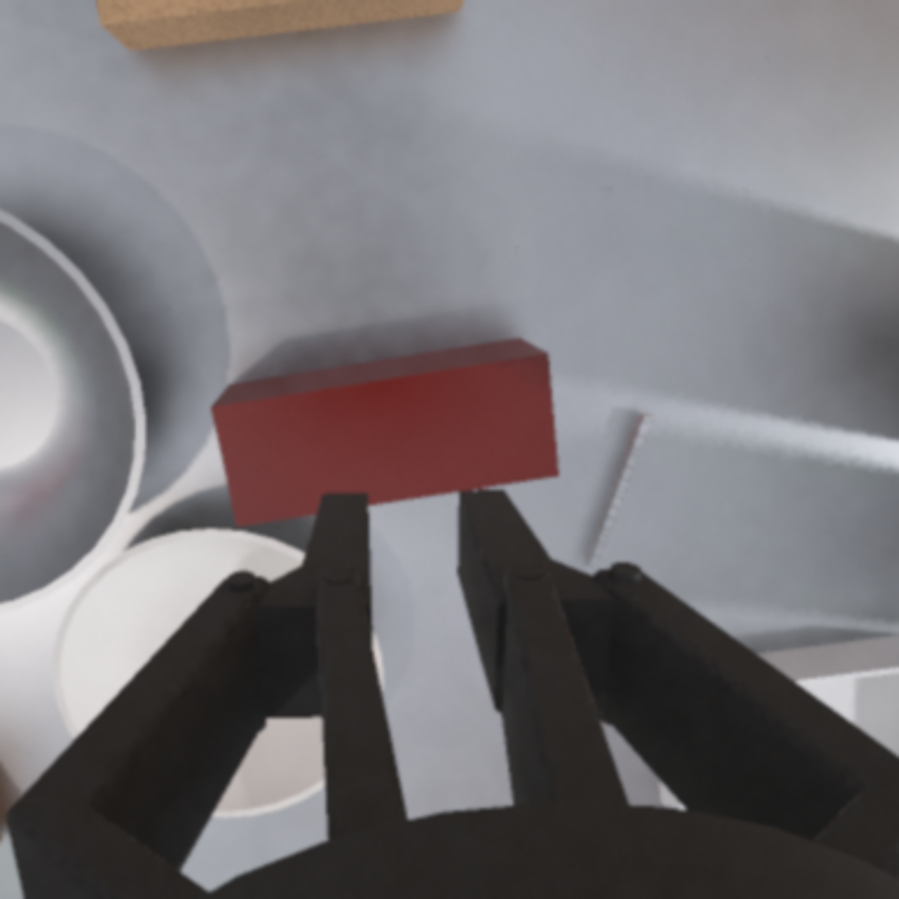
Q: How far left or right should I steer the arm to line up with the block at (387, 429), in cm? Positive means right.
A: -0.3
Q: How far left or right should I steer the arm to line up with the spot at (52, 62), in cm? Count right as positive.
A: -11.0
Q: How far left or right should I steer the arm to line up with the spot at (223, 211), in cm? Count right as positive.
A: -5.8
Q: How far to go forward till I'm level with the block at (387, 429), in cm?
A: 7.8
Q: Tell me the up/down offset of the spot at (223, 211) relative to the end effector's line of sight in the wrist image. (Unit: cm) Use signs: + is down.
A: -6.6
